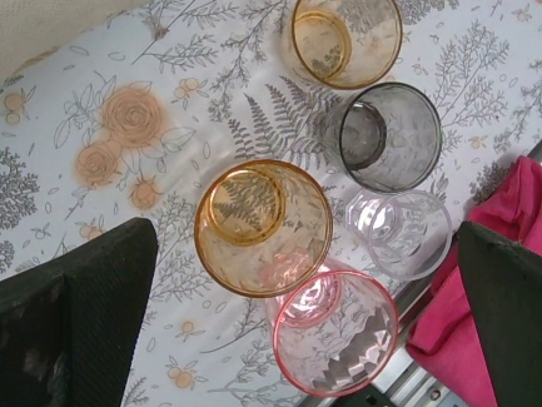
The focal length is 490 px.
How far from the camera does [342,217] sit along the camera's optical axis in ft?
1.306

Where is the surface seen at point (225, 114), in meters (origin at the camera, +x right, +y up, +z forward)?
(-0.033, 0.067, 0.367)

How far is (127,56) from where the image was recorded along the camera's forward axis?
347mm

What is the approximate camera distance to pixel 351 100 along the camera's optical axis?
1.008 feet

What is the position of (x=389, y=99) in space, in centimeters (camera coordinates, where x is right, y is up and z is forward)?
(8.6, 7.5, 34.5)

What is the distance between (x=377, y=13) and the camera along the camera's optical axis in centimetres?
31.9

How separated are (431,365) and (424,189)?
14.3 cm

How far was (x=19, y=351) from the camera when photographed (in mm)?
82

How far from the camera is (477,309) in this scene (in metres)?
0.129

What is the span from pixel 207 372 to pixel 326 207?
18.3 cm

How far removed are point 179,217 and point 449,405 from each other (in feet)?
0.979

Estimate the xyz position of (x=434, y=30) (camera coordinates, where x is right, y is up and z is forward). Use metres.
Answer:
(0.135, 0.143, 0.388)

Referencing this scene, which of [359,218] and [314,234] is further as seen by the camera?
[359,218]

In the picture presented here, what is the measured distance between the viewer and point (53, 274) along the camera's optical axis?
0.327ft

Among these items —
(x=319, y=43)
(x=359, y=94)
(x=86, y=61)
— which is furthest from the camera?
(x=319, y=43)

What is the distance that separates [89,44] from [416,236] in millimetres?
289

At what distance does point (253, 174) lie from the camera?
376mm

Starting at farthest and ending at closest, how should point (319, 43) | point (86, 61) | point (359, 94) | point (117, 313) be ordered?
point (319, 43)
point (86, 61)
point (359, 94)
point (117, 313)

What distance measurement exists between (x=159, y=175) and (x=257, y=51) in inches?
4.62

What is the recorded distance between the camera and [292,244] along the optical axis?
1.156 feet

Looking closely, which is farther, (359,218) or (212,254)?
(359,218)

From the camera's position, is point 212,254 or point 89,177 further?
point 89,177

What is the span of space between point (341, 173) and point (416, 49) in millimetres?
119
